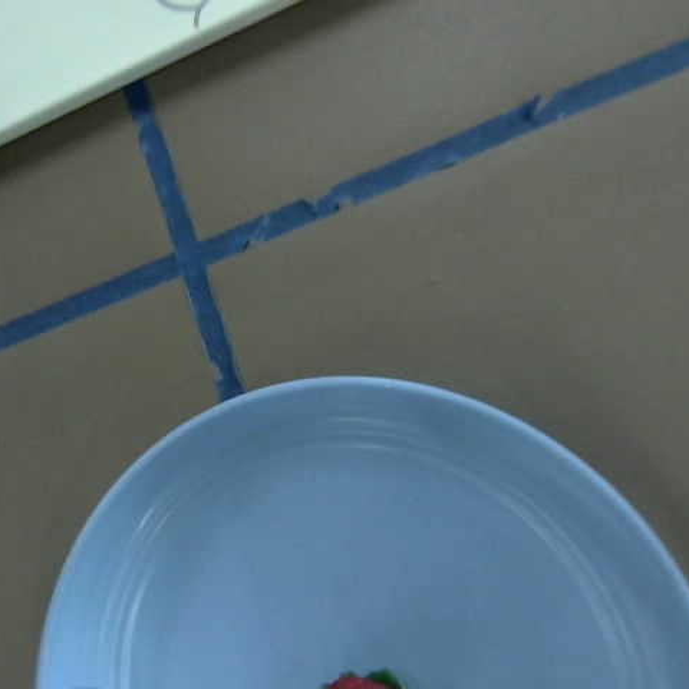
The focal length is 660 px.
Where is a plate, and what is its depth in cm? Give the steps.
Position in the image: (362, 546)
Edges: (81, 533), (653, 533)
Apparent size = 653 - 81 = 572 px
True size ≈ 17.0 cm
Depth = focal length * true size / apparent size = 660 * 17.0 / 572 = 19.6 cm
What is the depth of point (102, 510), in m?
0.217
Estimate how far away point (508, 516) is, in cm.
20.4
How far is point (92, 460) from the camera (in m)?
0.249
